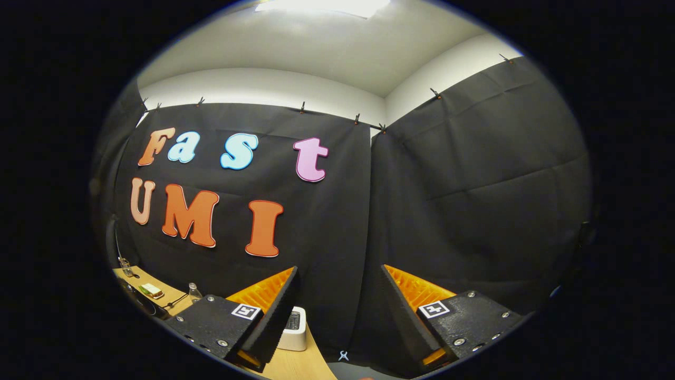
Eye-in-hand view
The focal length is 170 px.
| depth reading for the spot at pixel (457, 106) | 0.473 m. |
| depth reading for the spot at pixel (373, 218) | 0.842 m. |
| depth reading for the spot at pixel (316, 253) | 0.750 m. |
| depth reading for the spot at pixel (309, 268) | 0.728 m. |
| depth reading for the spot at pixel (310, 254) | 0.743 m. |
